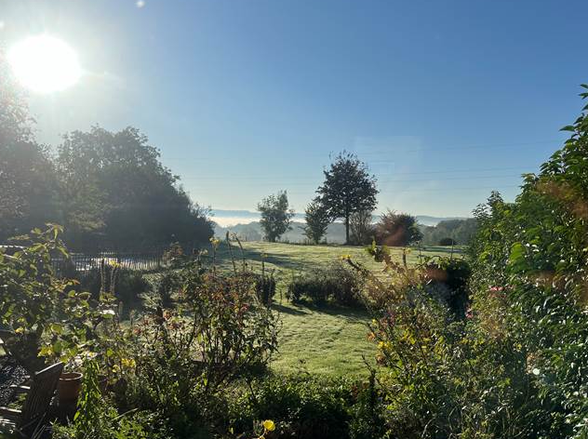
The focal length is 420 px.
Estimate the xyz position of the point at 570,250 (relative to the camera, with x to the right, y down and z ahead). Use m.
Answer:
(1.72, 0.19, 2.63)

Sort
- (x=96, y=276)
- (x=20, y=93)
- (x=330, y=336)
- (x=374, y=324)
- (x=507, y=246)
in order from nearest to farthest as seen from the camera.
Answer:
(x=507, y=246) < (x=374, y=324) < (x=330, y=336) < (x=96, y=276) < (x=20, y=93)

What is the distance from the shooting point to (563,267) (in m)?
2.66

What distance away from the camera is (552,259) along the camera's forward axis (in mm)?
2881

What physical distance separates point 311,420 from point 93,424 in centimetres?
219

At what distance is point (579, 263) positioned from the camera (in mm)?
2605

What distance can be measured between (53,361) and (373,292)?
4.29 meters

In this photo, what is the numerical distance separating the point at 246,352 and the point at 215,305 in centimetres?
61

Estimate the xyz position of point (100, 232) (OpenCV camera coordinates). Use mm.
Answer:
(-15560, 1083, 33519)

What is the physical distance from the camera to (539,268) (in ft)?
9.71

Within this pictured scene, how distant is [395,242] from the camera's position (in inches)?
1459

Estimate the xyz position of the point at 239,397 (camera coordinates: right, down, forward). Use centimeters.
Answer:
(-64, 210, 496)

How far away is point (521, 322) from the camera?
3.47m

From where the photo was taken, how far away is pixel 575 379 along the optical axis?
103 inches

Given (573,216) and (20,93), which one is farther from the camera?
(20,93)

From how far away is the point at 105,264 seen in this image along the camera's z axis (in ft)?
51.1

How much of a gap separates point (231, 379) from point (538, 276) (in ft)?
10.9

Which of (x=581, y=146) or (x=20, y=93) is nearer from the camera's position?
(x=581, y=146)

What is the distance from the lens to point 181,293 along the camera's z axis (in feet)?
15.3

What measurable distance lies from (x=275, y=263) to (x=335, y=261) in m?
7.02

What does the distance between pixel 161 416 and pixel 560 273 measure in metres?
3.61

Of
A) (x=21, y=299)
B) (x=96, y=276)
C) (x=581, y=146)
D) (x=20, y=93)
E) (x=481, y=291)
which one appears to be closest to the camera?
(x=21, y=299)

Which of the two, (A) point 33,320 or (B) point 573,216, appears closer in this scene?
(A) point 33,320
